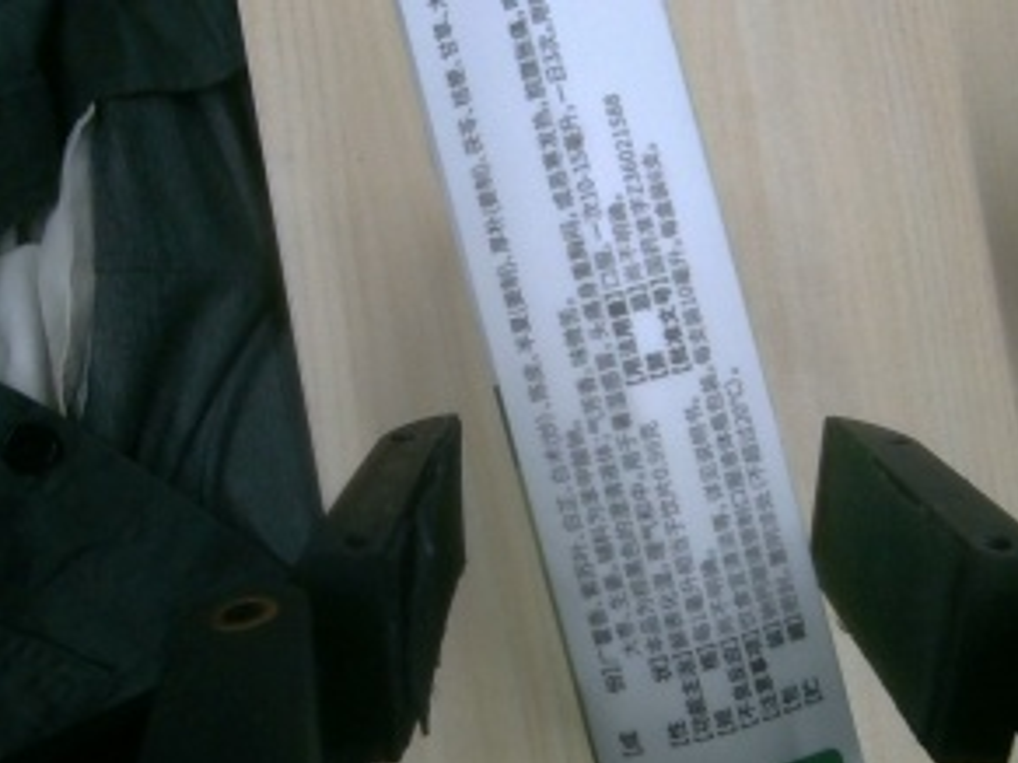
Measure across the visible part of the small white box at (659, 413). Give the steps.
Actual size ≈ 2.7 cm
Endpoints: (516, 452), (763, 386)
Size in the image = sqrt((763 - 516)^2 + (452 - 386)^2) = 256 px
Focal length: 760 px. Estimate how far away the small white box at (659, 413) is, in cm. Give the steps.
Distance from the camera = focal length * actual size / size in the image = 760 * 2.7 / 256 = 8.0 cm
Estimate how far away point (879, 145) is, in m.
0.173
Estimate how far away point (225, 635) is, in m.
0.062
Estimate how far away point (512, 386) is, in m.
0.079
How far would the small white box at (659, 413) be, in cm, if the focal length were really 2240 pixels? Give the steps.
Distance from the camera = focal length * actual size / size in the image = 2240 * 2.7 / 256 = 23.6 cm
